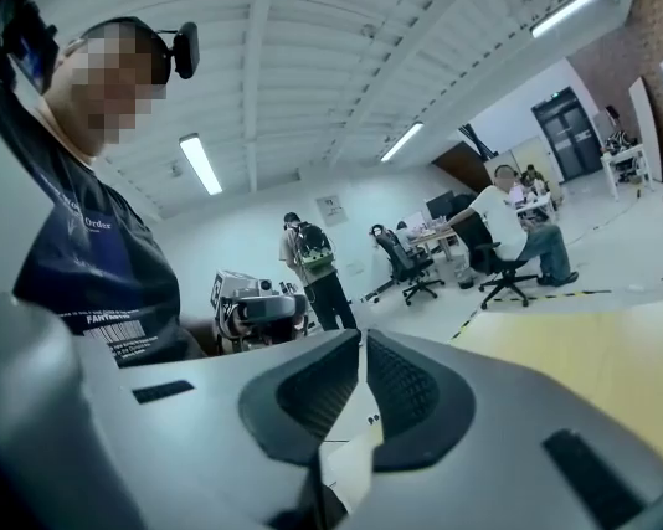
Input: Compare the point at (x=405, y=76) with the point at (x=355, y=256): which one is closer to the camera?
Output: The point at (x=405, y=76)
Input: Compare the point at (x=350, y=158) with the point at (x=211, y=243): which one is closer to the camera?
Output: The point at (x=211, y=243)
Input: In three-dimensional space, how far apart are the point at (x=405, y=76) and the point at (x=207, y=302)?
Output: 4.47 m
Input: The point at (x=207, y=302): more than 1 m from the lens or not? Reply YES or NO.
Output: YES
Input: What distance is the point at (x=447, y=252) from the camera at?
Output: 3.28 m
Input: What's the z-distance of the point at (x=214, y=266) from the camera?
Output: 2.94 m
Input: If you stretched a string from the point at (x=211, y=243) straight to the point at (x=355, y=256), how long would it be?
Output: 2.58 m
